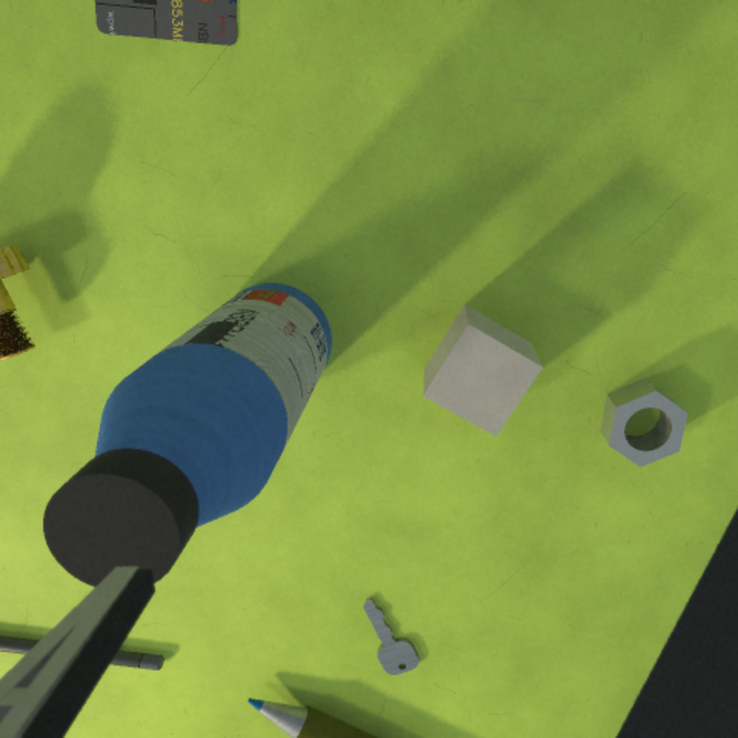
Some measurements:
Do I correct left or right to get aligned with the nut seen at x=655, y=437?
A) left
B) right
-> B)
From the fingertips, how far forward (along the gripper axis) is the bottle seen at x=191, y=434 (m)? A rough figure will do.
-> 0.06 m
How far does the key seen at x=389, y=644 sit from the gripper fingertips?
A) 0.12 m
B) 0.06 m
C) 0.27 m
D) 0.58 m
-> C)
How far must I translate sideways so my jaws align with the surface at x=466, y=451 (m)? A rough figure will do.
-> right 0.01 m
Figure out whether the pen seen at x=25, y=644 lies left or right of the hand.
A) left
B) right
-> A)
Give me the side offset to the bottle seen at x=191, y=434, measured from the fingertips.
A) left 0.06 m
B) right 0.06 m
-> A)
